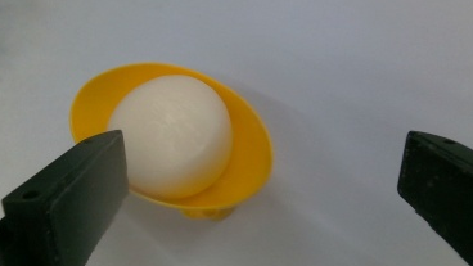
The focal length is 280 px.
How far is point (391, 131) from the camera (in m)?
0.190
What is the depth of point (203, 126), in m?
0.142
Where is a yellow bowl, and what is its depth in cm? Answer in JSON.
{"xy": [243, 179], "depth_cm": 15.4}
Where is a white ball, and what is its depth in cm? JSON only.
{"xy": [171, 115], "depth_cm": 14.3}
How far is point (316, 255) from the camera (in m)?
0.159
